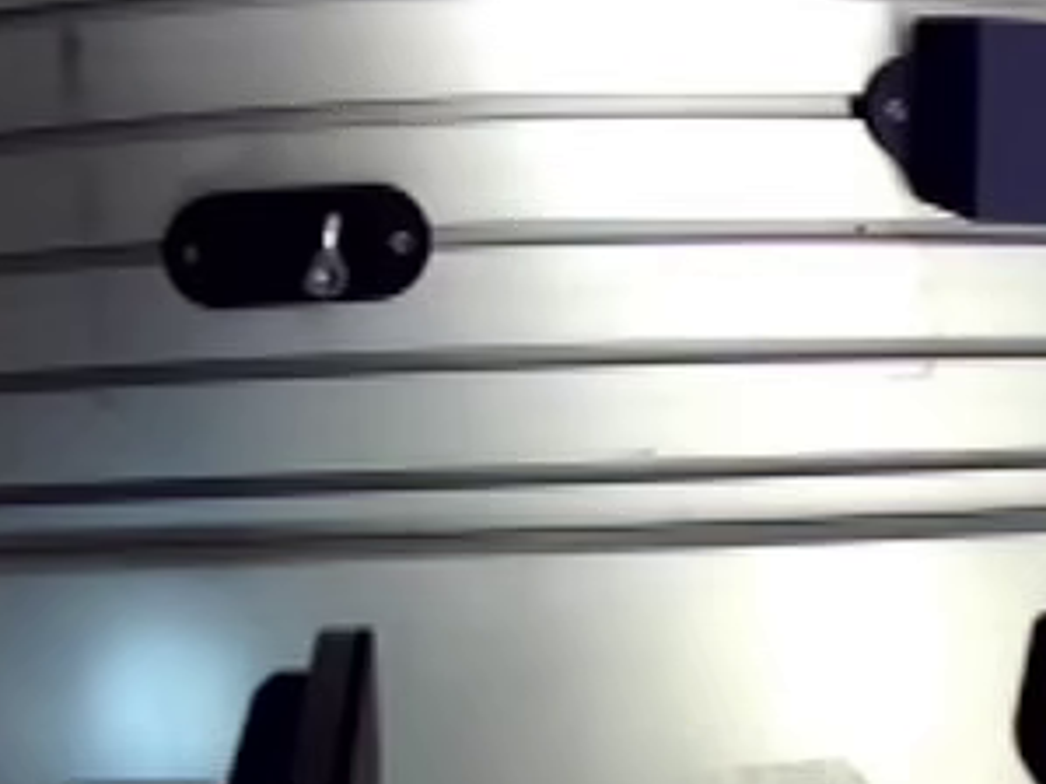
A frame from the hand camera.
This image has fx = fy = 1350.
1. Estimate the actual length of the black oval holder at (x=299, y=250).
Looks like 10.4 centimeters.
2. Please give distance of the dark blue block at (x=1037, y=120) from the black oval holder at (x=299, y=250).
Straight line: 28.0 centimeters.
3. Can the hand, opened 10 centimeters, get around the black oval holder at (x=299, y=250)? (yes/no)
Yes
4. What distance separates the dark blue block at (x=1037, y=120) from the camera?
Around 43.6 centimeters.
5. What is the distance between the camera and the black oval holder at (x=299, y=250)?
Roughly 50.5 centimeters.
